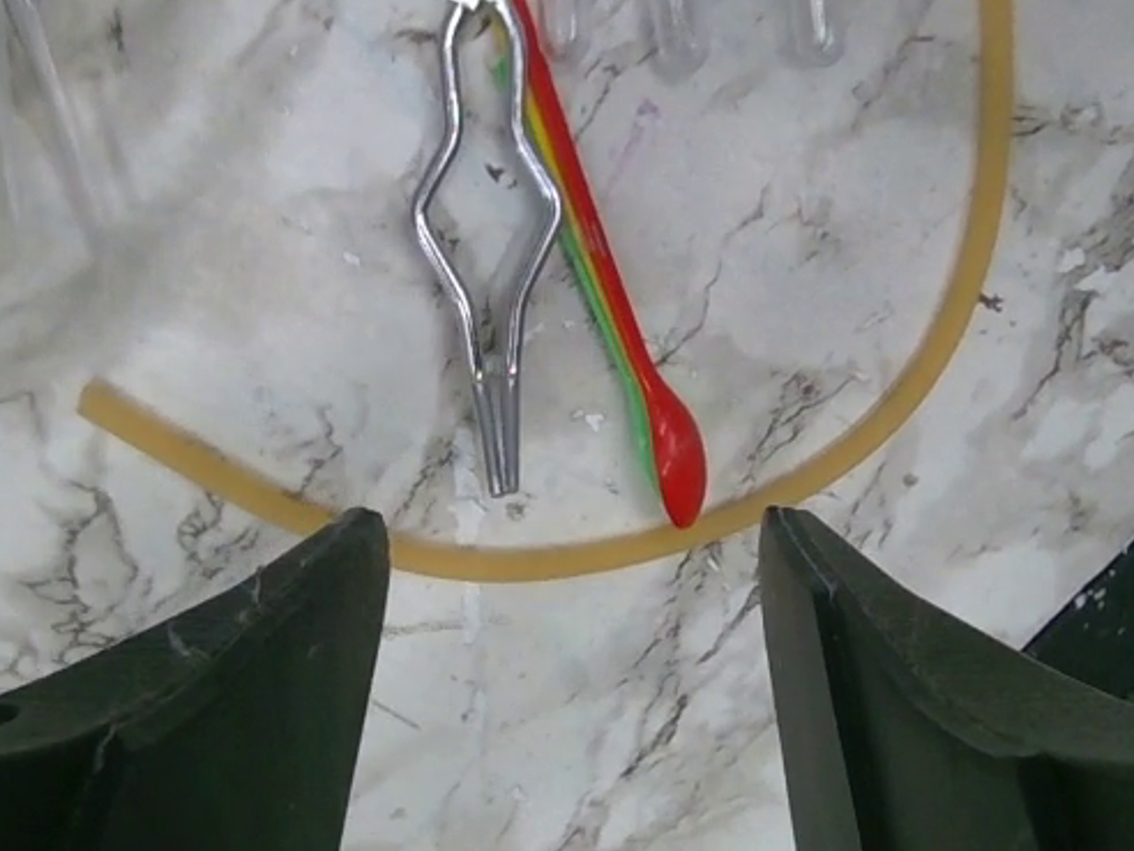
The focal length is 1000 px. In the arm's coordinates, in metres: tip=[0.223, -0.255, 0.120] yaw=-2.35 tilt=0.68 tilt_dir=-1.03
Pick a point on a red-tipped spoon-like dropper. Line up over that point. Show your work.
Red-tipped spoon-like dropper: at (621, 335)
Going straight down, the gripper lands at: (510, 393)
Error right in the picture ≈ 0.027 m
Error up in the picture ≈ 0.014 m
Picture right, in the arm's axes = (cos(yaw), sin(yaw)) = (cos(-2.35), sin(-2.35)) = (-0.703, -0.711)
Picture up, in the arm's axes = (-sin(yaw), cos(yaw)) = (0.711, -0.703)
Move = error right × picture right + error up × picture up = 0.027 × (-0.703, -0.711) + 0.014 × (0.711, -0.703) = (-0.009, -0.029) m
Target = tip + move = (0.223, -0.255) + (-0.009, -0.029) = (0.214, -0.284) m
Length of the move = √((-0.009)² + (-0.029)²) = 0.030 m
Lined up already (within 0.02 m)? 0.030 ≥ 0.02, so no
